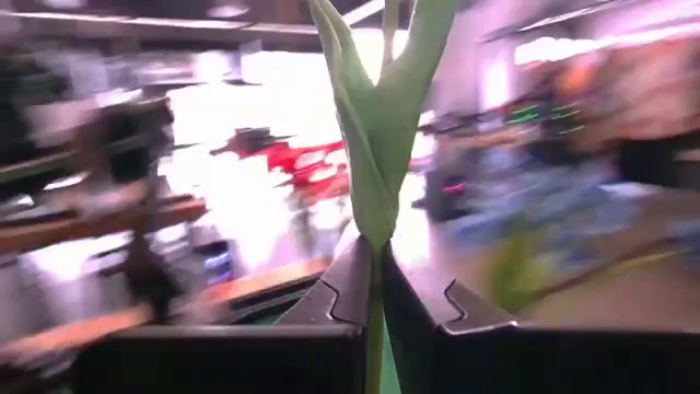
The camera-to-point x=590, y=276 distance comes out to 240 centimetres.
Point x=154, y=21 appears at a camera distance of 383 centimetres.
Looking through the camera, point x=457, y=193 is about 390 centimetres away.
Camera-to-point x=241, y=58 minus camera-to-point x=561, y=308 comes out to 213 centimetres.
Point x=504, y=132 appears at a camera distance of 386 centimetres.
